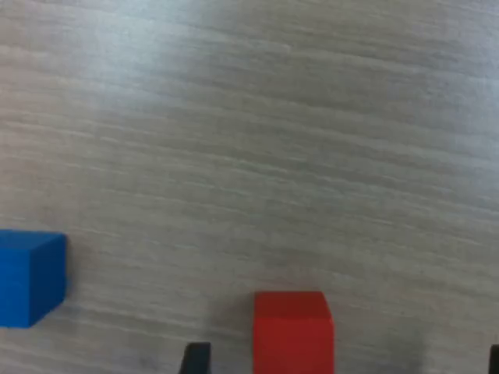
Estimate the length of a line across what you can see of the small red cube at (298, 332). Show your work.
Real size ≈ 2.5 cm
Edge pixels: (253, 332), (334, 332)
Size in pixels = 334 - 253 = 81 px
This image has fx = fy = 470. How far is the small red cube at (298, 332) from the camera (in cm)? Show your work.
Depth = focal length * real size / size in pixels = 470 * 2.5 / 81 = 14.5 cm
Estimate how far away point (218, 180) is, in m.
0.169
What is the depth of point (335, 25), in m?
0.162
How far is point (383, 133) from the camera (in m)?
0.166
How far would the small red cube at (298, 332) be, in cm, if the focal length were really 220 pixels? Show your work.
Depth = focal length * real size / size in pixels = 220 * 2.5 / 81 = 6.8 cm
